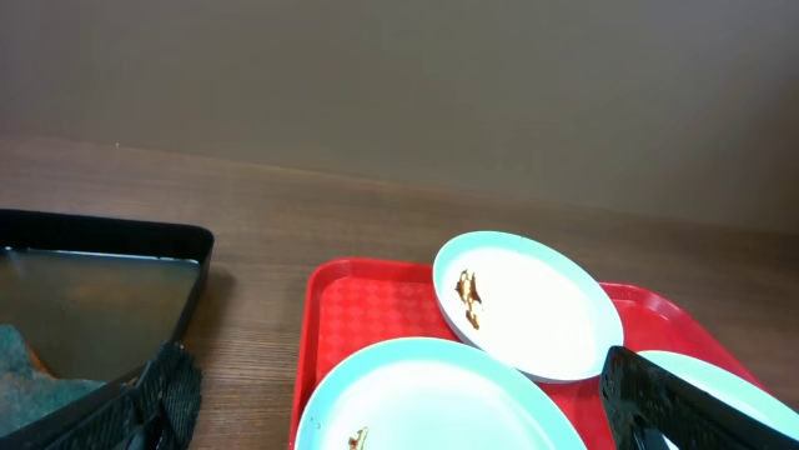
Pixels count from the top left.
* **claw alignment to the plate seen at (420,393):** right by 1.4 centimetres, then down by 16.4 centimetres
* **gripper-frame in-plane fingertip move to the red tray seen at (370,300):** left by 2.8 centimetres, then down by 15.3 centimetres
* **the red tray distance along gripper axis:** 23.4 centimetres
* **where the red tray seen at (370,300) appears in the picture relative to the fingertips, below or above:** above
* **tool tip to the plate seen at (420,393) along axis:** 13.9 centimetres
